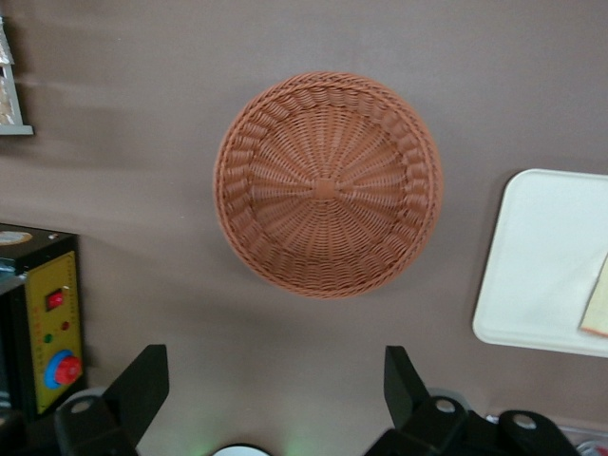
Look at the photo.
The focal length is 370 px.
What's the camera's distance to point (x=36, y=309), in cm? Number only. 50.8
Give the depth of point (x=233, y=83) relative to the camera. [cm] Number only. 49.6
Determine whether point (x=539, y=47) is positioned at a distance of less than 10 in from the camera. no
